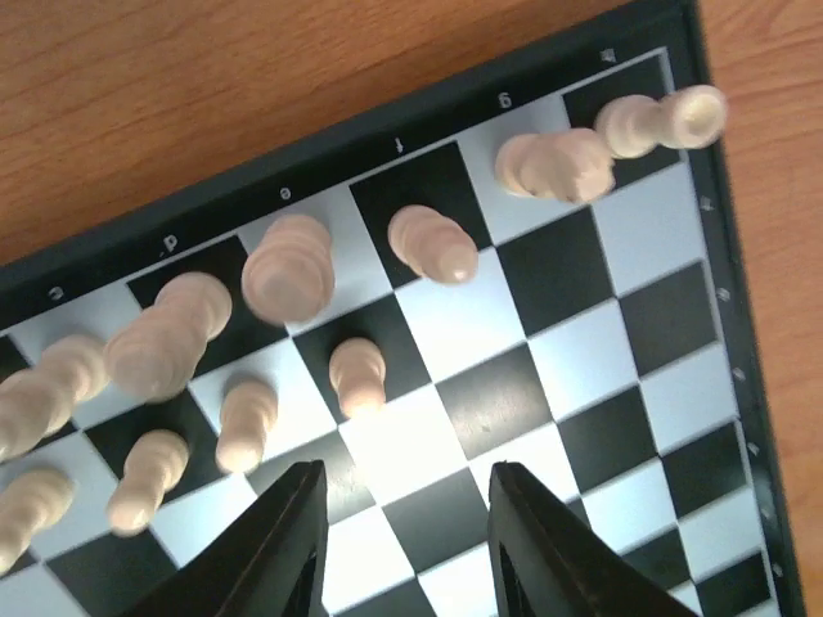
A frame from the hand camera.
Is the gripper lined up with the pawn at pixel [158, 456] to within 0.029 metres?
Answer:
No.
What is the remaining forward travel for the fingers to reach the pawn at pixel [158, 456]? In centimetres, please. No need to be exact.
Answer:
3 centimetres.
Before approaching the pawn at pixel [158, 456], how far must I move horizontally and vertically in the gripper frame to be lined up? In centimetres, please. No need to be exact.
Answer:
Left by 7 centimetres, then down by 2 centimetres.
